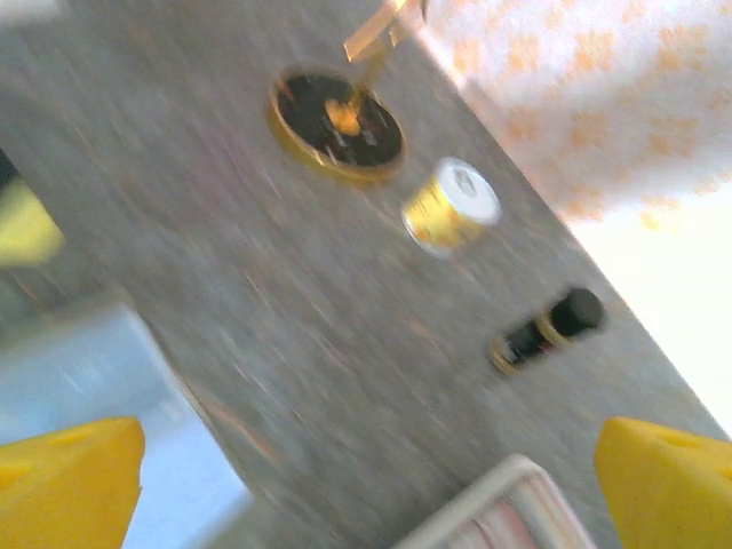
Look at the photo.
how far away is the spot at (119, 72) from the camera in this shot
0.385 m.
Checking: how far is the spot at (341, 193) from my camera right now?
0.439 m.
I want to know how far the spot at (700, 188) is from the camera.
0.512 m.
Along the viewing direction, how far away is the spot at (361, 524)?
0.288 m.
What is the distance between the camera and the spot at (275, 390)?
0.307 m.
